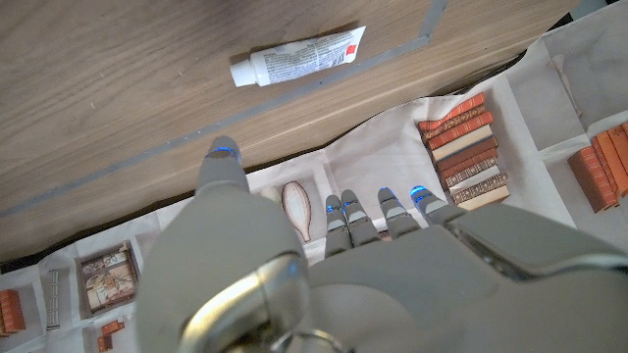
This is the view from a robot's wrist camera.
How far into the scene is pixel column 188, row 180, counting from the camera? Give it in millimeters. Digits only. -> 449
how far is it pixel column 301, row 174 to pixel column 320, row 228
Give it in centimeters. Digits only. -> 11.9
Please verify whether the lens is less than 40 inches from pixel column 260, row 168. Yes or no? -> yes
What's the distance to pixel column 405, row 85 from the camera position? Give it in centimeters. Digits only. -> 34.8
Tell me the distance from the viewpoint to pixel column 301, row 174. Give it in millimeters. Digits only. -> 488
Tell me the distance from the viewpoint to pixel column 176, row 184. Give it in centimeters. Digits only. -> 44.7
